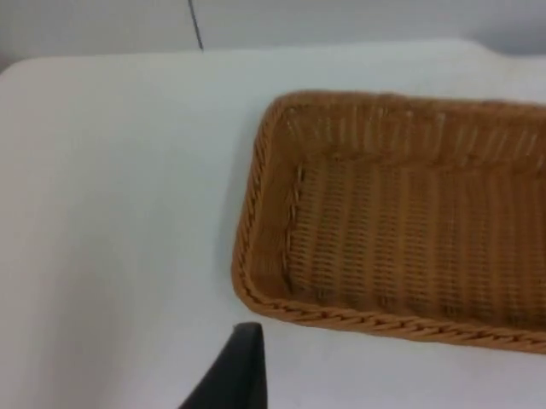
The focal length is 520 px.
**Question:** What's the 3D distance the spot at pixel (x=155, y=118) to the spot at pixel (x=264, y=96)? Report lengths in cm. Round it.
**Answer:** 11 centimeters

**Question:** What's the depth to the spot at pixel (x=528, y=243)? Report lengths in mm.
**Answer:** 424 millimeters

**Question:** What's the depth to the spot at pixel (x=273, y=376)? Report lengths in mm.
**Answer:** 390 millimeters

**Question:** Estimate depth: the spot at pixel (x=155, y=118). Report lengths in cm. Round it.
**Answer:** 50 centimeters

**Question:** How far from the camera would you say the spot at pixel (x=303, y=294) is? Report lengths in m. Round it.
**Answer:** 0.41 meters

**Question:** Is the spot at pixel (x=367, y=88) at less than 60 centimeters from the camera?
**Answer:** yes

